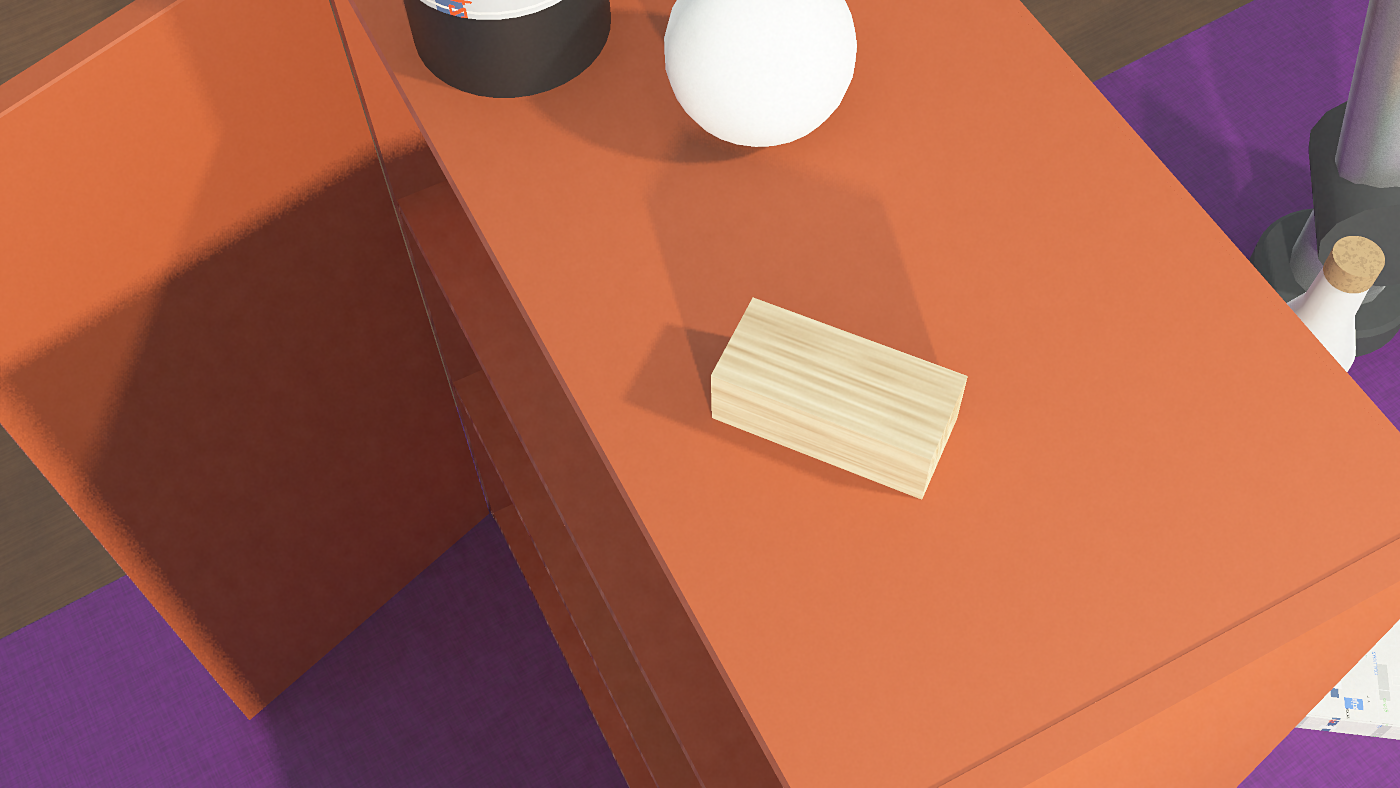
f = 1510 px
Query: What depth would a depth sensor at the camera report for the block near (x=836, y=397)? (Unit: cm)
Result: 46.0 cm
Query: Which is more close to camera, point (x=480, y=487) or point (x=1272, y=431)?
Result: point (x=1272, y=431)
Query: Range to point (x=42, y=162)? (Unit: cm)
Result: 58.8 cm
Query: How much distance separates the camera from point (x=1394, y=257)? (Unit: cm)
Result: 102.8 cm
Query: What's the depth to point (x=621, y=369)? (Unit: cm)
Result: 49.7 cm
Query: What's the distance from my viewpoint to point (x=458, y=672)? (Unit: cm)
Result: 101.1 cm
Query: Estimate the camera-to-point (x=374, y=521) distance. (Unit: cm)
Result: 95.4 cm
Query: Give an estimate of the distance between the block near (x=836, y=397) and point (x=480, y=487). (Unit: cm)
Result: 60.9 cm
